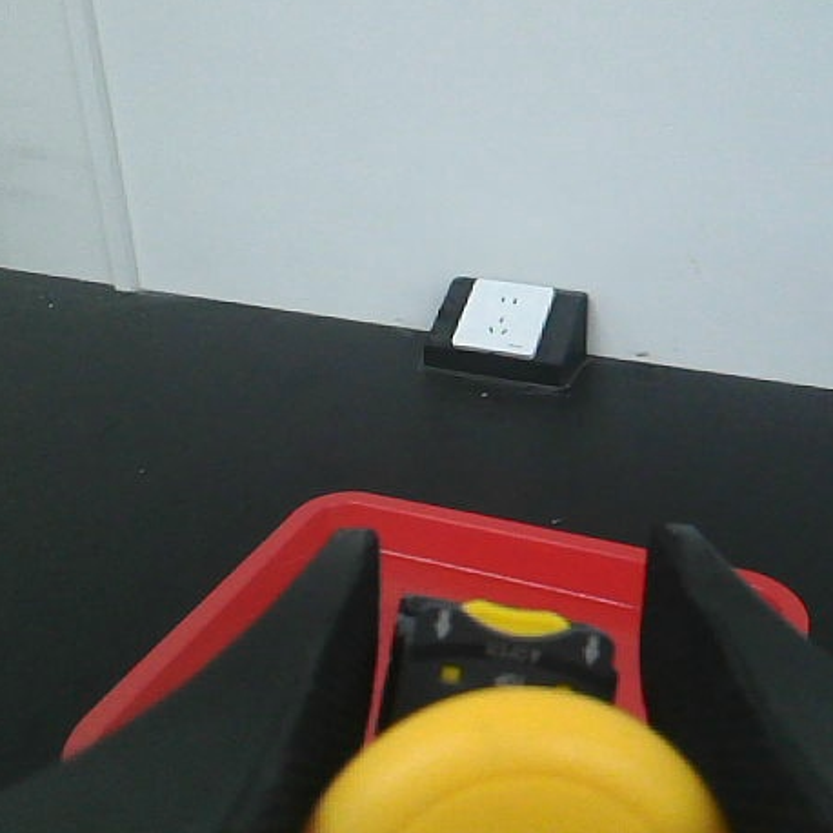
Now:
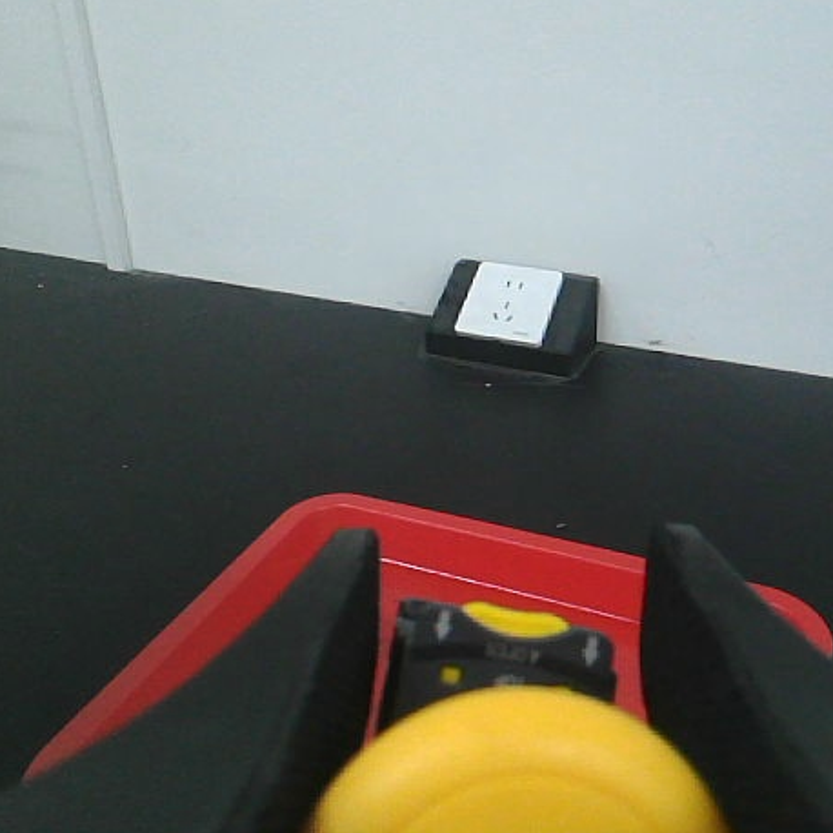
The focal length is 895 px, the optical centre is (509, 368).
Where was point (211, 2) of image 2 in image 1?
[219, 35]
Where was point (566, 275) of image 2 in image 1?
[557, 291]
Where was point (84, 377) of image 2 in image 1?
[98, 390]
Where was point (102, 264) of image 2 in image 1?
[110, 285]
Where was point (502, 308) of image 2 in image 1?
[498, 322]
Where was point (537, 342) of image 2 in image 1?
[531, 354]
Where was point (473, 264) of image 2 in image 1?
[469, 281]
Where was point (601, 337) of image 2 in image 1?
[590, 349]
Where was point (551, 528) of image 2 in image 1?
[547, 524]
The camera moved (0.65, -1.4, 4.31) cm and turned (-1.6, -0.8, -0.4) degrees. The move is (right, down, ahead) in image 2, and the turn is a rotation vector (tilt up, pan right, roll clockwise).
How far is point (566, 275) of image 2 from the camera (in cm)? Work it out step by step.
Match in image 1: (557, 291)
Lens distortion: small
Corrected for the turn = (557, 291) rotated by (1.6, 0.8, 0.4) degrees = (570, 266)
Disparity in y = 266 - 275 = -9 px, too small to triangulate
Depth by eye ≈ 86.8 cm
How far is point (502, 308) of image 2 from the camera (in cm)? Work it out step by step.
Match in image 1: (498, 322)
Lens distortion: small
Corrected for the turn = (498, 322) rotated by (1.6, 0.8, 0.4) degrees = (511, 297)
Disparity in y = 297 - 308 = -11 px
Pixels from centre = 297 - 368 = -71 px
Depth = (focal length · move down - pixels from centre · move ahead) / disparity = (895 · (-1.4) - (-71) · 4.31) / (-11) = (-1253 - (-306.01)) / (-11) = -946.99 / (-11) = 86.1 cm
